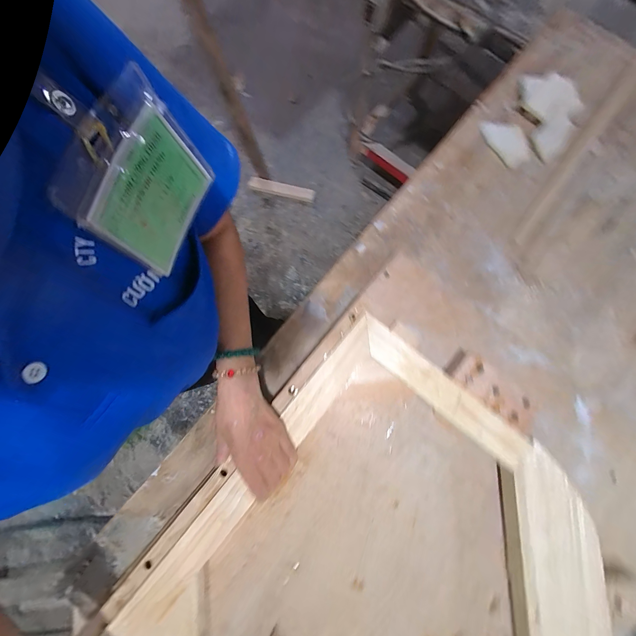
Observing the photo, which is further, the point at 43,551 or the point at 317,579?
the point at 43,551

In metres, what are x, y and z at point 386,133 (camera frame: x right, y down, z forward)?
(0.301, -0.804, 1.269)

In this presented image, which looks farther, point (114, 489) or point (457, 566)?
point (114, 489)

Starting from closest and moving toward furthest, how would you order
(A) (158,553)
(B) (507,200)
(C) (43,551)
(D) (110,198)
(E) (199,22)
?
1. (D) (110,198)
2. (A) (158,553)
3. (B) (507,200)
4. (E) (199,22)
5. (C) (43,551)

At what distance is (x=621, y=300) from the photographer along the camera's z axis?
0.456 metres

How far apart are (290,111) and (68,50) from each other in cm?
156.5

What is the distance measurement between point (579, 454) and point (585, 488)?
0.139 feet

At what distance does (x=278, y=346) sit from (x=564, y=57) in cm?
78.6

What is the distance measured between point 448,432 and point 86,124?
0.476 m

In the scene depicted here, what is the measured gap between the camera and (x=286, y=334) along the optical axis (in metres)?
0.468

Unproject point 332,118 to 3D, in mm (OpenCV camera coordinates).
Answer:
(68, -934, 1363)

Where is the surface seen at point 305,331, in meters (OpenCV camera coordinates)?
(-0.020, 0.022, 0.464)

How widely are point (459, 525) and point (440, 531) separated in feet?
0.089

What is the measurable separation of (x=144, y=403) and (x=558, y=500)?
1.592 feet

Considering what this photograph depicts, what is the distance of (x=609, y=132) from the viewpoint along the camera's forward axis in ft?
1.706

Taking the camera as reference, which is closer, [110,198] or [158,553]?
[110,198]

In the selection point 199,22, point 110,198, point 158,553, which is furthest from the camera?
point 199,22

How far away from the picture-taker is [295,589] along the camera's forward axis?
0.381 meters

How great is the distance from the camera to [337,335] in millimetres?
421

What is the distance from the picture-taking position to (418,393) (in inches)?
15.27

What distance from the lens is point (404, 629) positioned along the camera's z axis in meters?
0.370

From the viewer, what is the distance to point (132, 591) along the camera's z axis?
0.361m

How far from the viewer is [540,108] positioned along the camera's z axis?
0.500 m
